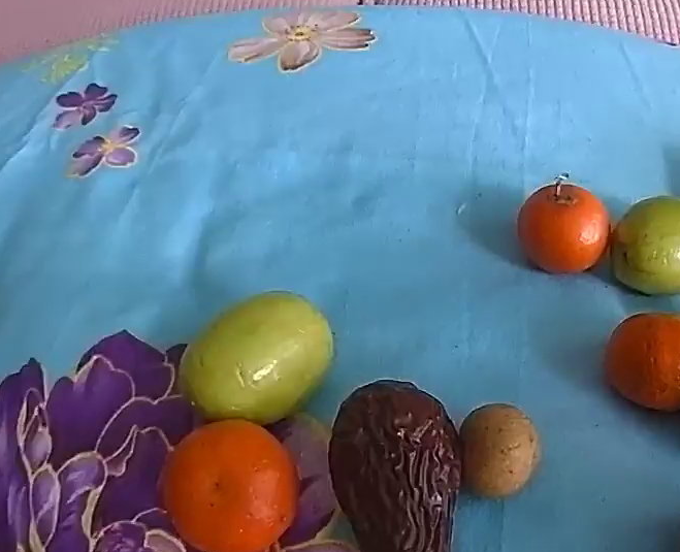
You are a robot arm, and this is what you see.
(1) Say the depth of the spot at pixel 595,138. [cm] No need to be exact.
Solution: 28
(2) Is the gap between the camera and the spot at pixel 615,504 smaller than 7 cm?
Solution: no
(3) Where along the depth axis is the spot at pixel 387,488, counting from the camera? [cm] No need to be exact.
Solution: 15
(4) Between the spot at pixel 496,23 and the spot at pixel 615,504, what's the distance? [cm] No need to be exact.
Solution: 30
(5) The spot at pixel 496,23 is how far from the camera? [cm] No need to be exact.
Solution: 36
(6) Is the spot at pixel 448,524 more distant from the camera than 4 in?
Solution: yes
